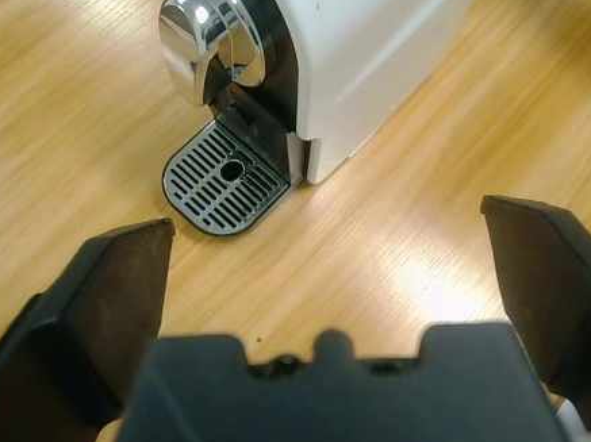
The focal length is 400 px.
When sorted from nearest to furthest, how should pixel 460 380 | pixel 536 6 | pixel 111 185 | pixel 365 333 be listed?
1. pixel 460 380
2. pixel 365 333
3. pixel 111 185
4. pixel 536 6

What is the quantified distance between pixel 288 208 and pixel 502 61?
0.866ft

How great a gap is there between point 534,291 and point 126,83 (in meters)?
0.378

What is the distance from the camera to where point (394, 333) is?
32.2cm

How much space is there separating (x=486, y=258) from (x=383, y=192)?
0.353 ft

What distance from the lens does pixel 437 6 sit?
25.1cm

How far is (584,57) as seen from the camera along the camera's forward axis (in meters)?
0.406

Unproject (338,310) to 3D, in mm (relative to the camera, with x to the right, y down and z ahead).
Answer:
(36, 74, 326)

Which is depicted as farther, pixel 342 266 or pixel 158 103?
pixel 158 103

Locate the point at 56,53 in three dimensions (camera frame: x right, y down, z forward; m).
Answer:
(-0.212, -0.148, 0.381)

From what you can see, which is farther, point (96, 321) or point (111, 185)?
point (111, 185)

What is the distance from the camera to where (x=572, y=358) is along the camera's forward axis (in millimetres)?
76

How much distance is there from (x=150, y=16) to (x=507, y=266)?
1.320ft

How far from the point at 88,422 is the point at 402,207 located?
1.006ft

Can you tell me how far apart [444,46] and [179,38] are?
252 mm

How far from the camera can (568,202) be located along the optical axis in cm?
36.0

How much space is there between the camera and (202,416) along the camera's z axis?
4.8 cm

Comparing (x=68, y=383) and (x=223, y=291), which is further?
(x=223, y=291)

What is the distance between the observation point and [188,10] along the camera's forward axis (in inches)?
6.84

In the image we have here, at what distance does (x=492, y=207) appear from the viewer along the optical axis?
11.4cm

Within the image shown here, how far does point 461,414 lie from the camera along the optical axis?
0.045 meters

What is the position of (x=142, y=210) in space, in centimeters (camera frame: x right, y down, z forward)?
(-12.6, -0.8, 34.4)

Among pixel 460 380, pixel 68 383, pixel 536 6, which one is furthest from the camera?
pixel 536 6
